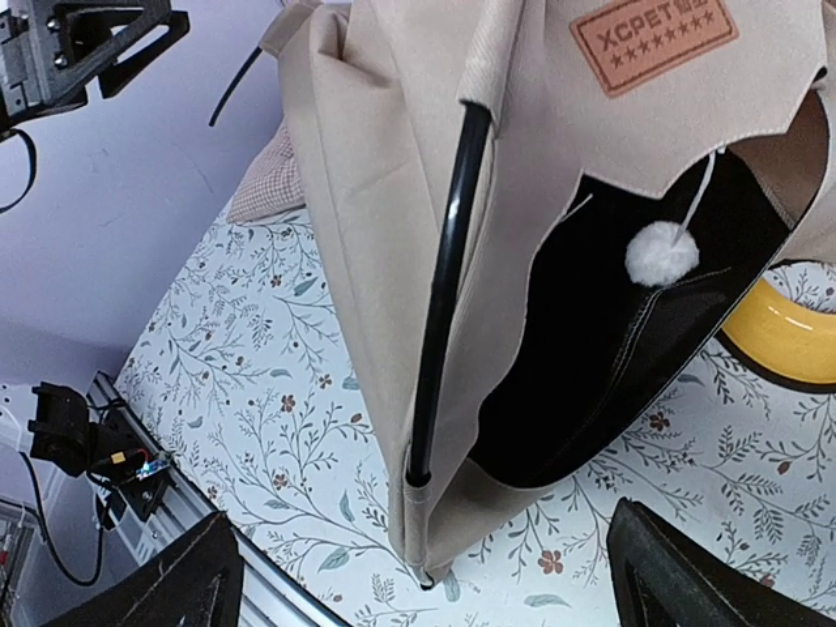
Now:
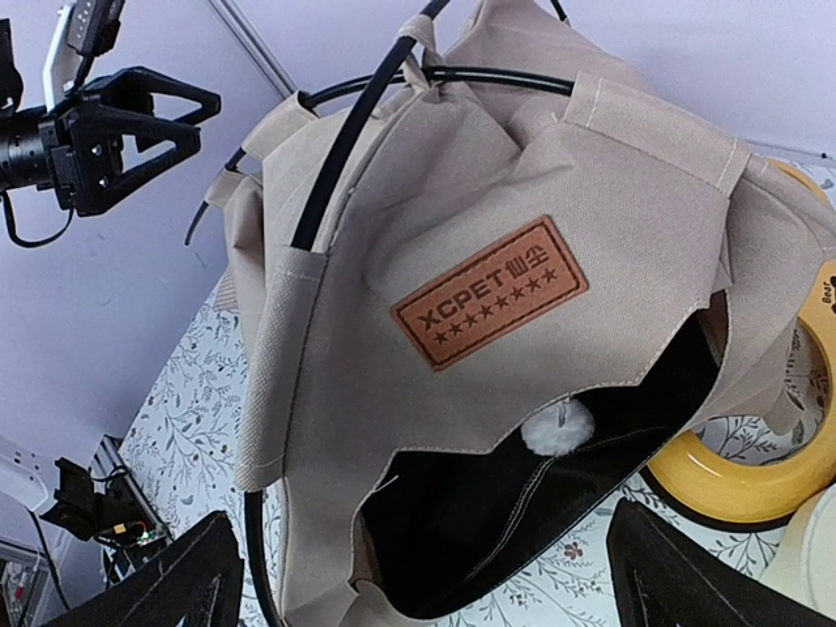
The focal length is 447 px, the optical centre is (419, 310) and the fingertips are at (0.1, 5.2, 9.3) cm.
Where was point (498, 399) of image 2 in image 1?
[666, 137]
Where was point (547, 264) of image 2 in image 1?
[707, 6]
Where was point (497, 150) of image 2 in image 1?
out of view
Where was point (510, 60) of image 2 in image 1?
out of view
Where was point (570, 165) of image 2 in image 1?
out of view
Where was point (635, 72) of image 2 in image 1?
out of view
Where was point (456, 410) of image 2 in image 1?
[630, 143]
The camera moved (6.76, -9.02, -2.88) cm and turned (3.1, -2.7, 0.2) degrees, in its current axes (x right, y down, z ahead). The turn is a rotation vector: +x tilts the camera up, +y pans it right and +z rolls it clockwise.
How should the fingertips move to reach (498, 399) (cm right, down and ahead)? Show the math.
In image 1: (666, 137)
Lens distortion: too large to triangulate
Estimated depth: about 16.7 cm
Right of the camera = (x - centre x) * depth / focal length = (498 - 419) * 16.7 / 447 = 3.0 cm
Down from the camera = (y - centre y) * depth / focal length = (399 - 310) * 16.7 / 447 = 3.3 cm
From the fingertips = (right, down, depth) - fingertips = (3.0, 3.3, 16.7) - (0.1, 5.2, 9.3) = (2.9, -1.9, 7.4) cm
Would the fingertips close on that exact spot? no
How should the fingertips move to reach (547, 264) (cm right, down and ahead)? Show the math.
In image 1: (707, 6)
Lens distortion: too large to triangulate
Estimated depth: about 14.4 cm
Right of the camera: about 4.3 cm
Down from the camera: about -1.5 cm
From the fingertips = (right, down, depth) - fingertips = (4.3, -1.5, 14.4) - (0.1, 5.2, 9.3) = (4.2, -6.7, 5.1) cm
Would the fingertips close on that exact spot? no
